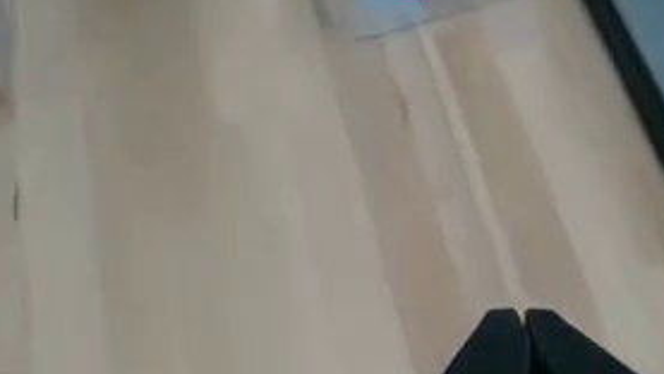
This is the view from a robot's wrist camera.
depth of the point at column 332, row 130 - 0.608 m
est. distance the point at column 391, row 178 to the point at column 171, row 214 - 0.161 m
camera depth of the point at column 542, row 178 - 0.595 m
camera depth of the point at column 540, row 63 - 0.652 m
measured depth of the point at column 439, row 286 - 0.546 m
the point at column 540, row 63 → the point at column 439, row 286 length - 0.229 m
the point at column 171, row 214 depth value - 0.566 m
